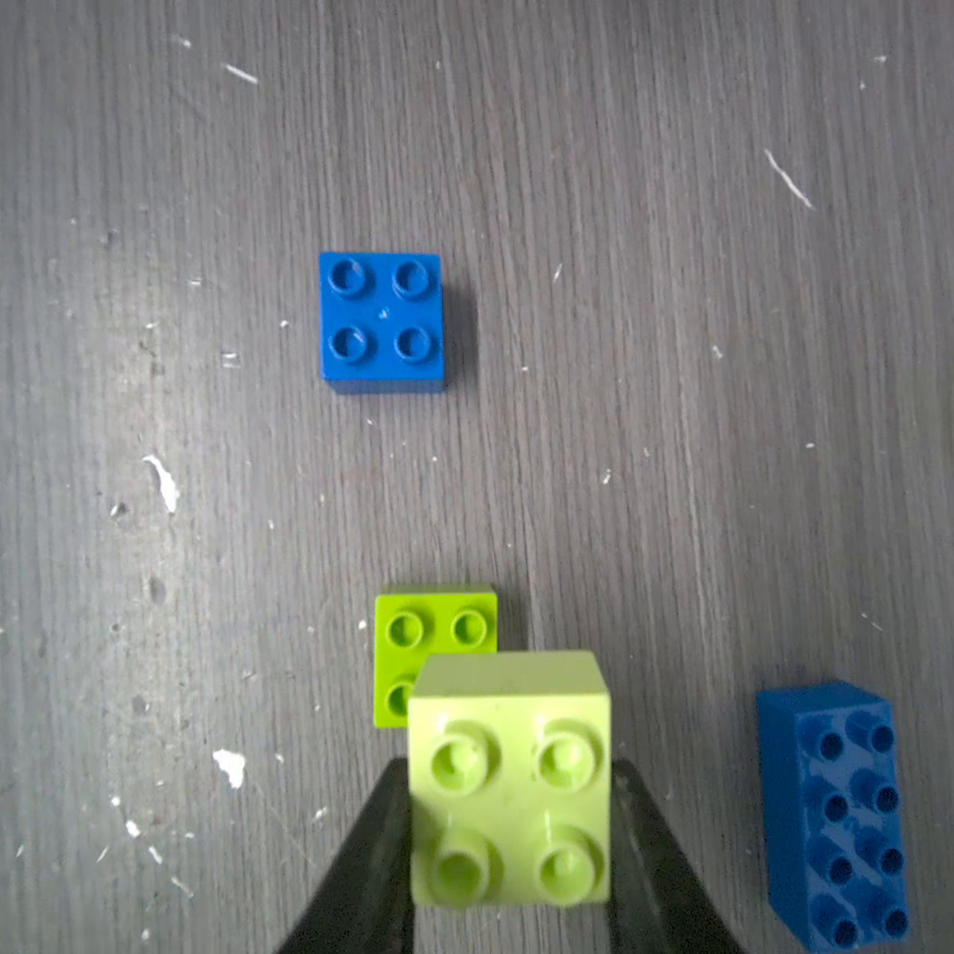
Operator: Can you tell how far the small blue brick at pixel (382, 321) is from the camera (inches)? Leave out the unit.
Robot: 5.5
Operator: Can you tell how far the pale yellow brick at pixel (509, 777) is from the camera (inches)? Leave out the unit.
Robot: 3.2
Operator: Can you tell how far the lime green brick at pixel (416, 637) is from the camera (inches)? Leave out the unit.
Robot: 5.4
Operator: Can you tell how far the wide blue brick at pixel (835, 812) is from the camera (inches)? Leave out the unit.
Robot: 5.9
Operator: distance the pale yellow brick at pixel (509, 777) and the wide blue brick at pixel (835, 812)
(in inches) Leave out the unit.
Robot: 4.8
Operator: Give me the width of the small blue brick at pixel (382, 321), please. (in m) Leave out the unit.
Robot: 0.031
